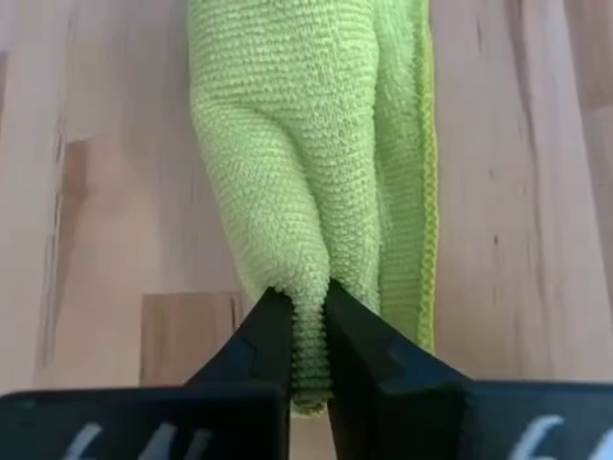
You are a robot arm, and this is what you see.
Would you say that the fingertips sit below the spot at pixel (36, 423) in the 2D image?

No

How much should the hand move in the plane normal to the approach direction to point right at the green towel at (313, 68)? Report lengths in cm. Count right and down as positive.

(0.1, -5.8)

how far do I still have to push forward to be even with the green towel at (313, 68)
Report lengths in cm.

1.4

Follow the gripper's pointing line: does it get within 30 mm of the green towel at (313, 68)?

No

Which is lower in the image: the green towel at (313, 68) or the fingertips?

The fingertips

